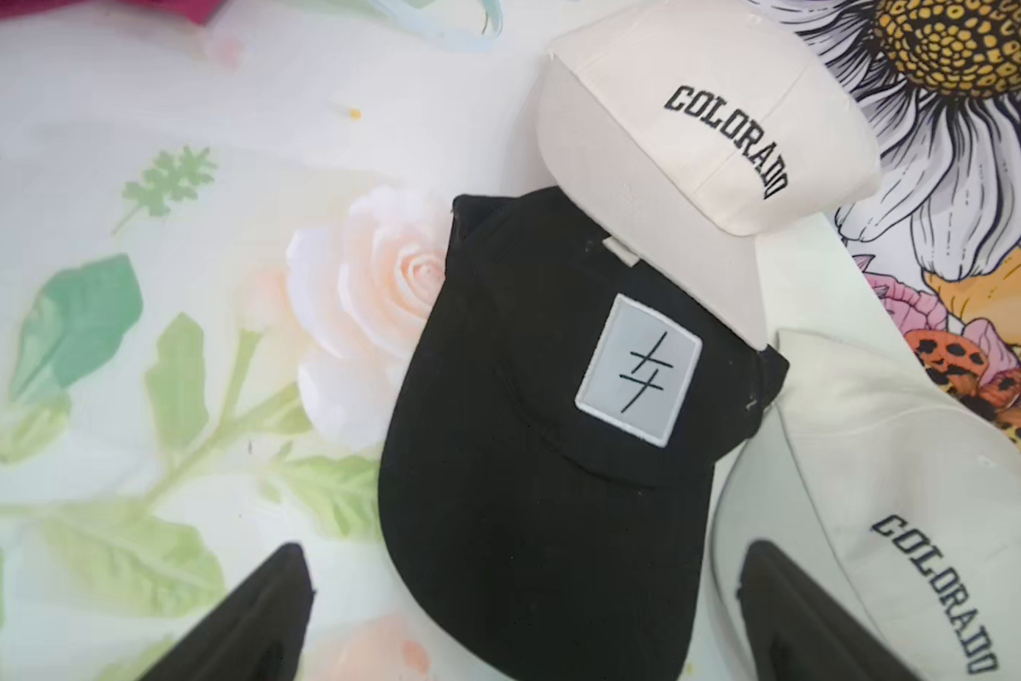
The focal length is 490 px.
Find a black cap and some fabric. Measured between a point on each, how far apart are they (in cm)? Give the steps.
Black cap: pixel (579, 397), depth ≈ 21.3 cm
Fabric: pixel (731, 137), depth ≈ 26.7 cm
Difference across the image ≈ 14.9 cm
Depth difference = 26.7 - 21.3 = 5.4 cm
Straight-line distance = √(difference across the image² + depth difference²) = √(14.9² + 5.4²) = 15.8 cm
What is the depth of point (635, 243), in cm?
22.2
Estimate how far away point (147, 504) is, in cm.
16.8
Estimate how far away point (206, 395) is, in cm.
18.5
